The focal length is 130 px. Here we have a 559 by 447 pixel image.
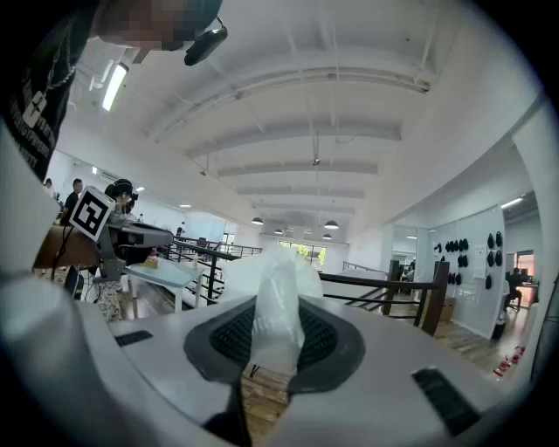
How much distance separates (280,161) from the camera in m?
3.528

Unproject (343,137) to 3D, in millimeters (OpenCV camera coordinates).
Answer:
(1243, -1728, 2143)

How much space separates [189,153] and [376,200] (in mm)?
5602

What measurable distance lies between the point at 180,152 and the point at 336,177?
4.972 m

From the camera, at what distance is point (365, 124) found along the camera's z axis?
1.808 metres

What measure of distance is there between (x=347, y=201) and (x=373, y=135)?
3.366 meters

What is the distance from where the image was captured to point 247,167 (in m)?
4.010

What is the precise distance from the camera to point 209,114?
6.570 ft

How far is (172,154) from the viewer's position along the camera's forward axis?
10.365ft

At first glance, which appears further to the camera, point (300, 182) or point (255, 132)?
point (300, 182)

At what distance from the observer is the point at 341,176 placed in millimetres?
3692

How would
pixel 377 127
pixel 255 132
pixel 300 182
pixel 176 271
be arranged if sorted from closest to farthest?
1. pixel 176 271
2. pixel 377 127
3. pixel 255 132
4. pixel 300 182

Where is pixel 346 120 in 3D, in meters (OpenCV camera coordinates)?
(1.198, -1.915, 1.852)

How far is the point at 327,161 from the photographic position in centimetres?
324.8

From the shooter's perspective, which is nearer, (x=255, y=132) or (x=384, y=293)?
(x=384, y=293)

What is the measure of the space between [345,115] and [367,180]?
241.6cm

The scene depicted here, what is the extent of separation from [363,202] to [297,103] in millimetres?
3998

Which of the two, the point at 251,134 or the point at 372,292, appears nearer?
the point at 372,292

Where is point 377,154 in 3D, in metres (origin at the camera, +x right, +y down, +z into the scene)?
(2.304, -1.696, 2.460)

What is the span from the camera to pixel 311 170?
11.707ft

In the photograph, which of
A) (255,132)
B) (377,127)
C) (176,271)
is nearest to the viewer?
(176,271)

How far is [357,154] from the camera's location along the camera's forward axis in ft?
8.882

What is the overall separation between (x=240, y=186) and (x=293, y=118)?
12.801ft
